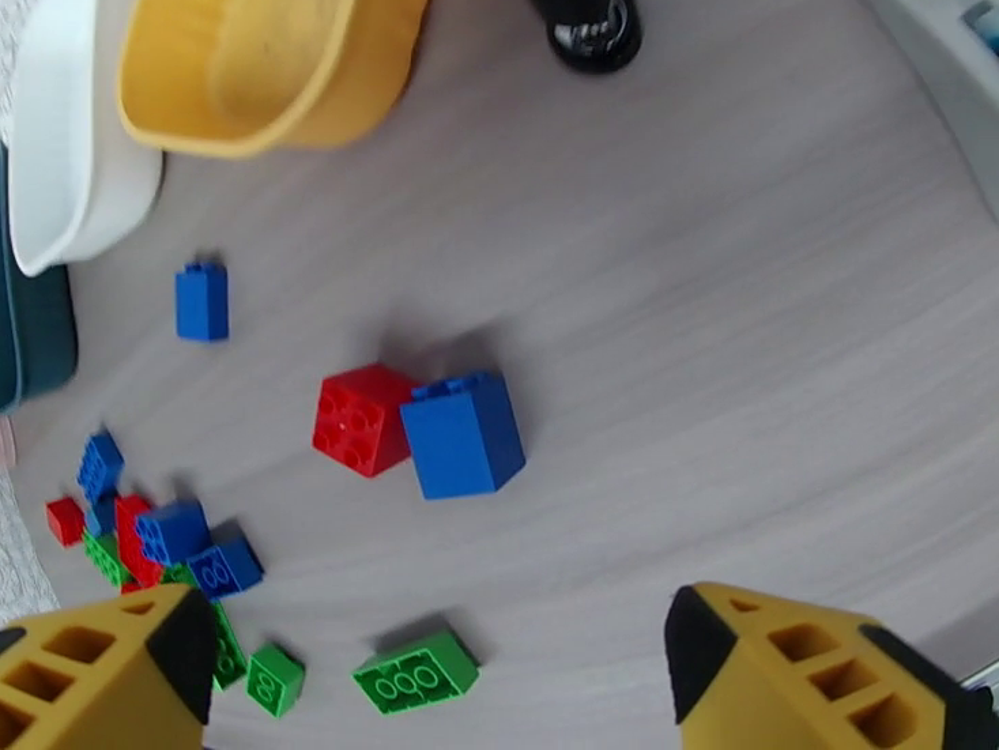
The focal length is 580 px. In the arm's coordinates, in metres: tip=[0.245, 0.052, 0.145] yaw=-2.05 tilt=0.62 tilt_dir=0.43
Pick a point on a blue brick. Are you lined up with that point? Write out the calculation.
Blue brick: pixel (460, 421)
Where the gripper would land if it went straight down: (635, 435)
Offset right in the image ≈ -0.056 m
Offset up in the image ≈ 0.008 m
Image right, in the arm's axes = (cos(yaw), sin(yaw)) = (cos(-2.05), sin(-2.05)) = (-0.461, -0.887)
Image up, in the arm's axes = (-sin(yaw), cos(yaw)) = (0.887, -0.461)
Move = offset right · image right + offset up · image up = -0.056 · (-0.461, -0.887) + 0.008 · (0.887, -0.461) = (0.033, 0.046) m
New position = tip + move = (0.245, 0.052) + (0.033, 0.046) = (0.278, 0.098) m
Length of the move = √(0.033² + 0.046²) = 0.057 m
Lined up (within 0.02 m)? 0.057 ≥ 0.02, so no
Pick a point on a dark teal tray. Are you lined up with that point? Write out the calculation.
Dark teal tray: pixel (25, 328)
Where the gripper would land if it went straight down: (635, 435)
Offset right in the image ≈ -0.419 m
Offset up in the image ≈ 0.034 m
Image right, in the arm's axes = (cos(yaw), sin(yaw)) = (cos(-2.05), sin(-2.05)) = (-0.461, -0.887)
Image up, in the arm's axes = (-sin(yaw), cos(yaw)) = (0.887, -0.461)
Move = offset right · image right + offset up · image up = -0.419 · (-0.461, -0.887) + 0.034 · (0.887, -0.461) = (0.223, 0.356) m
New position = tip + move = (0.245, 0.052) + (0.223, 0.356) = (0.468, 0.408) m
Length of the move = √(0.223² + 0.356²) = 0.420 m
Lined up (within 0.02 m)? 0.420 ≥ 0.02, so no
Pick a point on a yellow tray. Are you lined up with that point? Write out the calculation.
Yellow tray: pixel (275, 33)
Where the gripper would land if it went straight down: (635, 435)
Offset right in the image ≈ -0.175 m
Offset up in the image ≈ 0.192 m
Image right, in the arm's axes = (cos(yaw), sin(yaw)) = (cos(-2.05), sin(-2.05)) = (-0.461, -0.887)
Image up, in the arm's axes = (-sin(yaw), cos(yaw)) = (0.887, -0.461)
Move = offset right · image right + offset up · image up = -0.175 · (-0.461, -0.887) + 0.192 · (0.887, -0.461) = (0.251, 0.067) m
New position = tip + move = (0.245, 0.052) + (0.251, 0.067) = (0.496, 0.119) m
Length of the move = √(0.251² + 0.067²) = 0.260 m
Lined up (within 0.02 m)? 0.260 ≥ 0.02, so no
